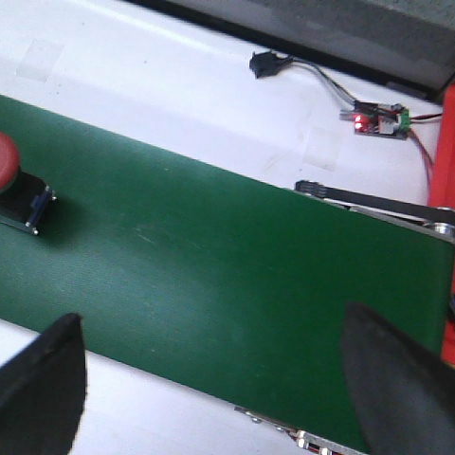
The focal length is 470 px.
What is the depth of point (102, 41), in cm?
45.4
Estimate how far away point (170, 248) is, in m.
0.310
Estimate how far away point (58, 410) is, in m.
0.096
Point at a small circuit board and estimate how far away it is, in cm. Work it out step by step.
Position in the image: (385, 120)
Edges: (340, 116), (410, 122)
Span in the image = sqrt((410 - 340)^2 + (122 - 116)^2) = 70 px
Physical span ≈ 6.1 cm
Distance from the camera = focal length * physical span / span in the image = 470 * 6.1 / 70 = 41.0 cm
